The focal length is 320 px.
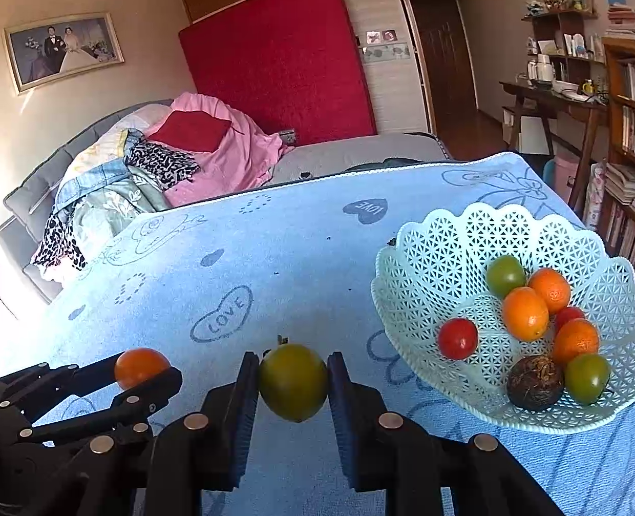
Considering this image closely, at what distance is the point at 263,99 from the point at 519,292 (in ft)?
10.631

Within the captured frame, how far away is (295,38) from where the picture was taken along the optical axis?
2503 millimetres

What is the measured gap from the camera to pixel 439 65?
13.703 ft

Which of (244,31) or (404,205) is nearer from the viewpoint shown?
(404,205)

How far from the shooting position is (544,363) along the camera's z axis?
0.465 ft

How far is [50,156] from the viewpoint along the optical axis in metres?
1.322

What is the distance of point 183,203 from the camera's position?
119.8cm

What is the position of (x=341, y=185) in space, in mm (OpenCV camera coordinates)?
(41, -122, 522)

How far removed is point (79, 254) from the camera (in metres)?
0.944

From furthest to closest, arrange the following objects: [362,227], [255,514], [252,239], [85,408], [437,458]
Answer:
[252,239] → [362,227] → [85,408] → [255,514] → [437,458]

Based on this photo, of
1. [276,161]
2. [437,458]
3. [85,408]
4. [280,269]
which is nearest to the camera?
[437,458]

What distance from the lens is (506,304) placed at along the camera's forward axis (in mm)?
196

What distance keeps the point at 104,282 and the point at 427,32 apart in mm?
5525

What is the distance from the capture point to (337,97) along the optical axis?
275.6 centimetres

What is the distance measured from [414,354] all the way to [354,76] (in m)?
3.058

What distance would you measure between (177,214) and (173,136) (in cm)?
134.4

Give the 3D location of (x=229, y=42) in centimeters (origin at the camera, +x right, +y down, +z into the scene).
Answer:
(-85.5, -228.2, 264.9)

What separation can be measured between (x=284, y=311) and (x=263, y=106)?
3.138 metres

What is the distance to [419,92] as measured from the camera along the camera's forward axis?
9.459ft

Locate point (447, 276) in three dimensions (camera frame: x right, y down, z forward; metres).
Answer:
(0.110, 0.014, 0.251)

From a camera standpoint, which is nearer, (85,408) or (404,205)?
(85,408)

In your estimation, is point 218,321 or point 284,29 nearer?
point 218,321

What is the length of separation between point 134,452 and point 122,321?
323 millimetres
